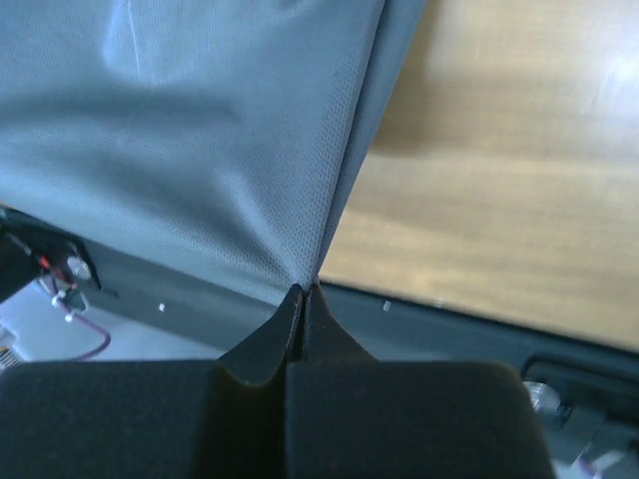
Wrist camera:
**Question:** In three-dimensional space, how far apart are the surface at (361,197) and the surface at (551,72) (meters)? Round it.
**Answer:** 0.11 metres

**Question:** I wonder if the surface at (551,72) is further away from the camera than the surface at (95,20).
**Answer:** No

**Question:** Check which of the surface at (516,211) and the surface at (391,60) is farther from the camera.
**Answer:** The surface at (516,211)

**Question:** How far away from the viewer does the surface at (361,197) sit (meters)? Round it.
**Answer:** 0.23 metres

**Question:** What's the depth of the surface at (557,93) in this frame (meters)? Round it.
**Answer:** 0.16 metres

**Question:** From this vantage point, how far off is the surface at (204,310) (meters)? Round it.
**Answer:** 0.37 metres

**Question:** Determine the distance from the surface at (95,20) to the surface at (516,211). Use meters. Round it.
**Answer:** 0.24 metres

